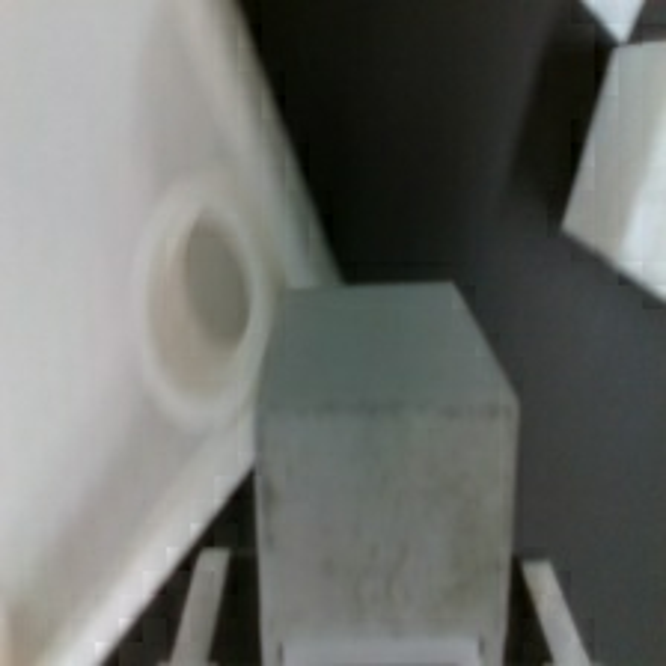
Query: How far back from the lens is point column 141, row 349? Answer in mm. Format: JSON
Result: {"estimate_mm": 148}
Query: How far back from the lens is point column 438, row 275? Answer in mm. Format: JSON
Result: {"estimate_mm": 145}
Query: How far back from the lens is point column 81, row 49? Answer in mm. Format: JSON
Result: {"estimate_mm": 135}
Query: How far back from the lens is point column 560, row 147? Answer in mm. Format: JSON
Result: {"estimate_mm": 139}
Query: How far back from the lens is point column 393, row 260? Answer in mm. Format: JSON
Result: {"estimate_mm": 144}
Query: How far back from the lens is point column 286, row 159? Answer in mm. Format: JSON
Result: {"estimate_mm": 140}
